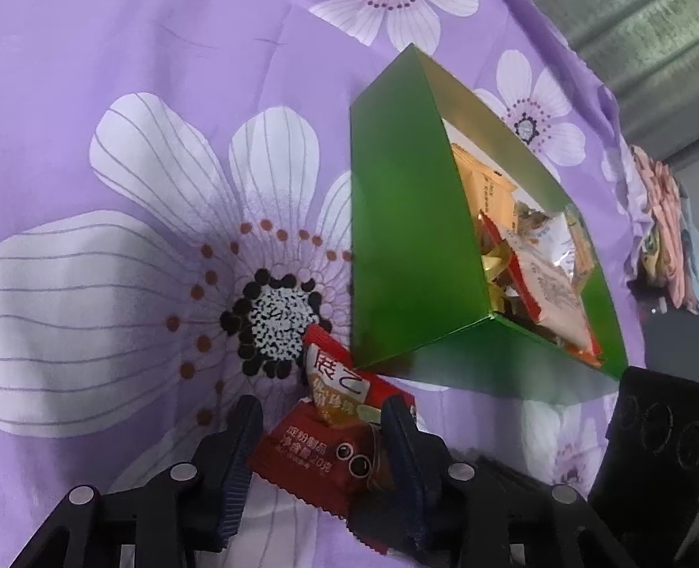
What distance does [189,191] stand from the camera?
131 mm

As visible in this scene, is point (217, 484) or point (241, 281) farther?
point (241, 281)

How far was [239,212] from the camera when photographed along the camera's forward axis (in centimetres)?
14.6

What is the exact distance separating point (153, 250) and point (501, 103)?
49.7cm

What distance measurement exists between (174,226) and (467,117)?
22.7cm

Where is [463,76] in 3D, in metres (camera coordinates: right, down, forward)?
(0.155, -0.279, 0.403)

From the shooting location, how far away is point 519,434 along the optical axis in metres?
0.213

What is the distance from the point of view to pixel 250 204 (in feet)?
0.500

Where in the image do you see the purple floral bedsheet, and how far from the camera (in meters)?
(54, 107), 0.099 meters

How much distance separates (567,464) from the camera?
0.801 ft

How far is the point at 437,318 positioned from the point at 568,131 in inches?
21.29

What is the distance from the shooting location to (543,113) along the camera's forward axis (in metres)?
0.449

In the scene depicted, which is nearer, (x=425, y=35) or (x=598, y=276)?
(x=598, y=276)

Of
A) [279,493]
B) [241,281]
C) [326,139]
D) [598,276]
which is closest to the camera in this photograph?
[279,493]

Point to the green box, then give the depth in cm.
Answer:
(401,229), 15.1 cm

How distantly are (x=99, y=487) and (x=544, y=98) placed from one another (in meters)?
0.625

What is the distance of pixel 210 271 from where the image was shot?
0.126 m

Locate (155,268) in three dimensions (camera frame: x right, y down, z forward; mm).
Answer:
(-67, -6, 111)

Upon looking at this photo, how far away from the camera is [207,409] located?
0.349 feet
